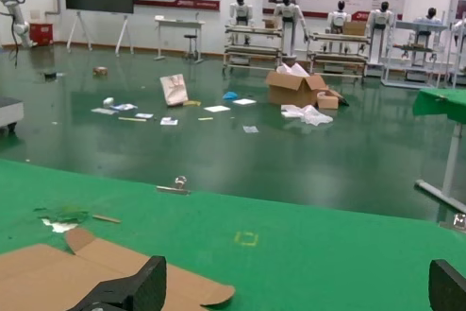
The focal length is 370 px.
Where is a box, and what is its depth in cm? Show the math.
Pixel: (289, 90)
Opposite edges: (269, 87), (317, 92)
Span in the image = √((317 - 269)² + (92 - 87)²) = 48 px
Real span ≈ 59.5 cm
Distance from the camera = focal length × real span / span in the image = 370 × 59.5 / 48 = 458.6 cm
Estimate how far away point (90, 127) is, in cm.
346.7
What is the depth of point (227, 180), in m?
2.663
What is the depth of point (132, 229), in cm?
66.5
